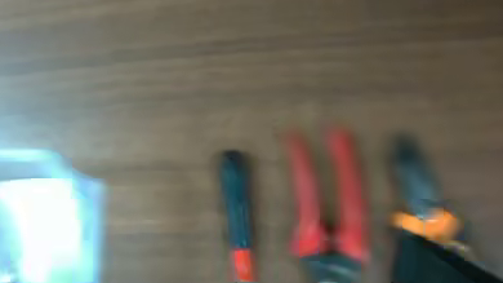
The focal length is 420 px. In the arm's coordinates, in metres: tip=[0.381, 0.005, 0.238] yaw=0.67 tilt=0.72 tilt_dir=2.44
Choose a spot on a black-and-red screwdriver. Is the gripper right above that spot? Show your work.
Black-and-red screwdriver: pixel (234, 217)
Spot straight below the gripper: (245, 229)
Error right in the image: about -0.008 m
Error up in the image: about 0.009 m
Image right, in the arm's axes = (cos(yaw), sin(yaw)) = (cos(0.67), sin(0.67)) = (0.784, 0.621)
Image up, in the arm's axes = (-sin(yaw), cos(yaw)) = (-0.621, 0.784)
Move = error right * image right + error up * image up = -0.008 * (0.784, 0.621) + 0.009 * (-0.621, 0.784) = (-0.012, 0.002) m
Goal = tip + move = (0.381, 0.005) + (-0.012, 0.002) = (0.369, 0.007) m
Distance to move = sqrt((-0.012)^2 + 0.002^2) = 0.012 m
Lined up (within 0.02 m)? 0.012 < 0.02, so yes
